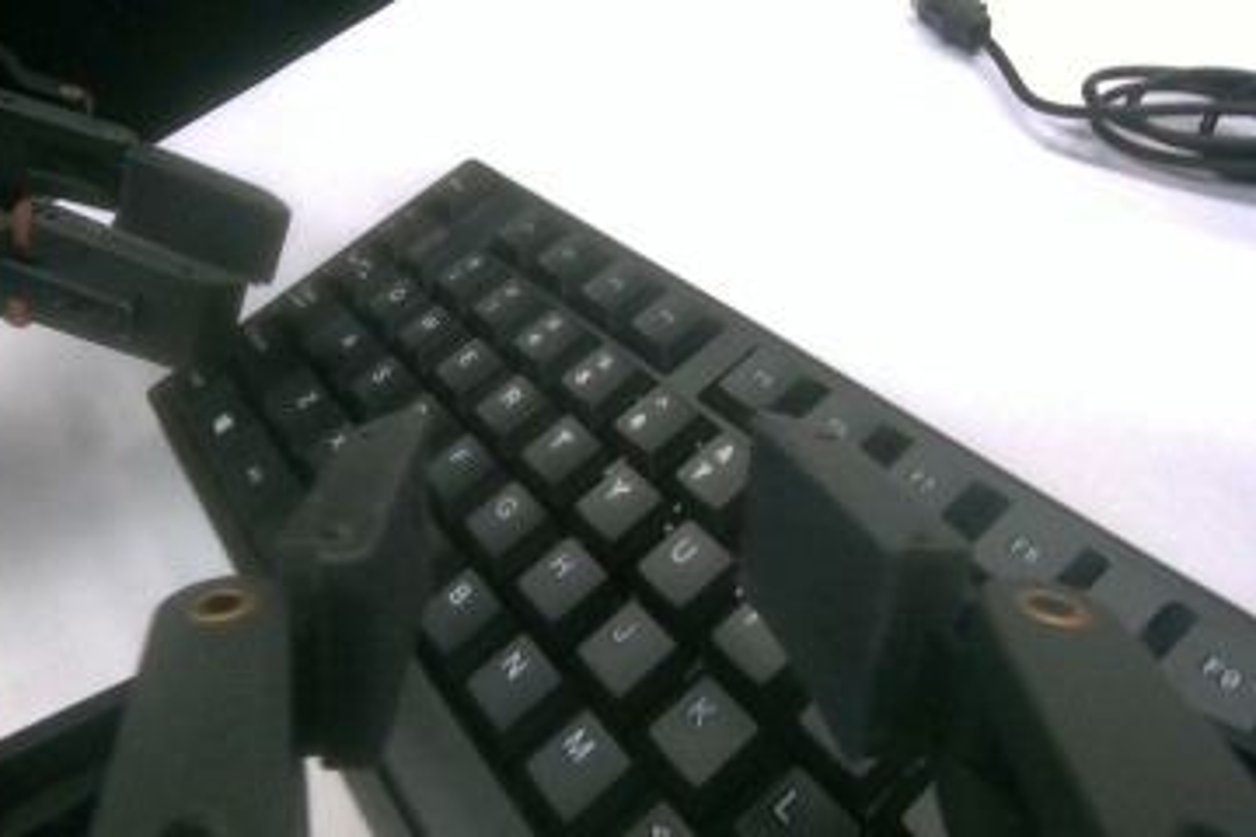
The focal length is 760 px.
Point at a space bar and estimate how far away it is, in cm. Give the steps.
Location: (444, 789)
Opposite edges: (397, 801), (473, 751)
Size in pixels = √((473 − 397)² + (801 − 751)²) = 91 px
Real size ≈ 1.6 cm
Depth = focal length × real size ÷ size in pixels = 760 × 1.6 ÷ 91 = 13.4 cm
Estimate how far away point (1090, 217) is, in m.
0.193
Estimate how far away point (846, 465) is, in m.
0.084
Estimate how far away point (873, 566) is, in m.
0.070
